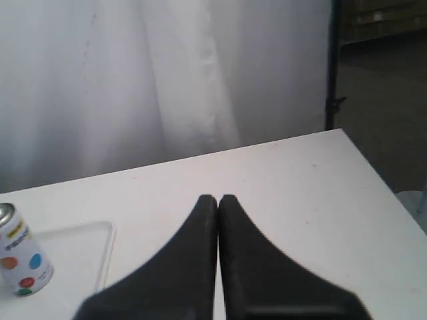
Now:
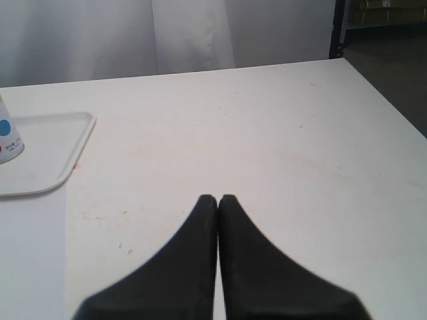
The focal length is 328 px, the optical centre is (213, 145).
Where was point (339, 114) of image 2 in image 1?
[342, 205]
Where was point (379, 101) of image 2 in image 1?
[377, 185]
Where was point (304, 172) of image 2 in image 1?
hidden
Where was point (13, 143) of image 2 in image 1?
[45, 271]
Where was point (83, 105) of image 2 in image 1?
[101, 208]
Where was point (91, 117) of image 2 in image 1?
[111, 226]
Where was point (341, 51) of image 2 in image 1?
[337, 106]
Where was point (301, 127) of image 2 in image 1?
[307, 224]
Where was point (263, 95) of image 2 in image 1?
[267, 183]
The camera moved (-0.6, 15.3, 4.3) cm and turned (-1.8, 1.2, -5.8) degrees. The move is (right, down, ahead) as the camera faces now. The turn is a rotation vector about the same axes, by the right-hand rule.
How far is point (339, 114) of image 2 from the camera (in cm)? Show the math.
Match in image 1: (342, 205)
Lens distortion: small
With the camera's turn undone = (342, 205) rotated by (1.8, -1.2, 5.8) degrees = (327, 206)
Shift in y = 206 − 114 = 92 px
Pixels from centre = 206 − 145 = 61 px
Depth = (focal length × move down − pixels from centre × move ahead) ÷ shift = (328 × 15.3 − 61 × 4.3) ÷ 92 = (5018.4 − 262.3) ÷ 92 = 4756.1 ÷ 92 = 51.7 cm
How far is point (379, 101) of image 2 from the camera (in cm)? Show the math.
Match in image 1: (377, 185)
Lens distortion: small
With the camera's turn undone = (377, 185) rotated by (1.8, -1.2, 5.8) degrees = (364, 190)
Shift in y = 190 − 101 = 89 px
Pixels from centre = 190 − 145 = 45 px
Depth = (focal length × move down − pixels from centre × move ahead) ÷ shift = (328 × 15.3 − 45 × 4.3) ÷ 89 = (5018.4 − 193.5) ÷ 89 = 4824.9 ÷ 89 = 54.2 cm
